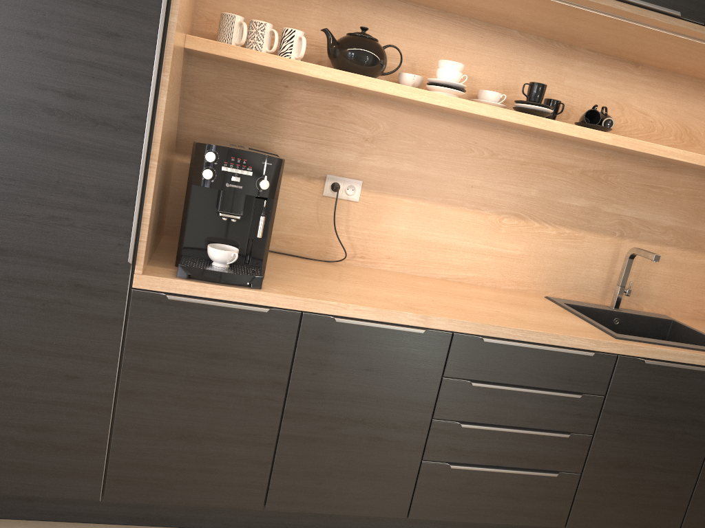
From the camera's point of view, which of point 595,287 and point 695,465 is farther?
point 595,287

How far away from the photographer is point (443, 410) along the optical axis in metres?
2.04

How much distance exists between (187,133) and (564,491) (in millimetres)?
1894

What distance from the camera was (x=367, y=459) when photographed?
6.65 feet

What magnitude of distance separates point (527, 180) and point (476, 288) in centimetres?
50

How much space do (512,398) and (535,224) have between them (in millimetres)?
844

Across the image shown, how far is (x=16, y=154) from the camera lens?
5.27 ft

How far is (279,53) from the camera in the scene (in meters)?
2.08

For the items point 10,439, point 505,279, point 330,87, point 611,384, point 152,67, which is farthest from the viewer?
point 505,279

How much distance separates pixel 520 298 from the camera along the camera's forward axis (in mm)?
2507

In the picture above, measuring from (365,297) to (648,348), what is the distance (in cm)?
102

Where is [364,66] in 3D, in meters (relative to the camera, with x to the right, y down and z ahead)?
(0.04, -0.67, 2.07)

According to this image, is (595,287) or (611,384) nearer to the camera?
(611,384)

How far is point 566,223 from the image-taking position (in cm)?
262

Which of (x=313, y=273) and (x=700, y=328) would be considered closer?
(x=313, y=273)

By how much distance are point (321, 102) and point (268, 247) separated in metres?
0.68

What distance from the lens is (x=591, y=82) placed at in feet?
8.17

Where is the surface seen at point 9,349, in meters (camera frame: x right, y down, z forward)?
(-0.97, 0.24, 1.72)

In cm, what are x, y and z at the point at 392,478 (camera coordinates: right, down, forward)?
(14, 72, 206)

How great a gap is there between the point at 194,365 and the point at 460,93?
4.25 ft

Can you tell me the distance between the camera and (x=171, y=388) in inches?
72.3

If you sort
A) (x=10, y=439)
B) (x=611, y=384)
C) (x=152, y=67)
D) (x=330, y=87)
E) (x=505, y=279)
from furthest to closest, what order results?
(x=505, y=279)
(x=330, y=87)
(x=611, y=384)
(x=10, y=439)
(x=152, y=67)

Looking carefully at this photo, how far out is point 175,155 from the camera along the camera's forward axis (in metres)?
2.24
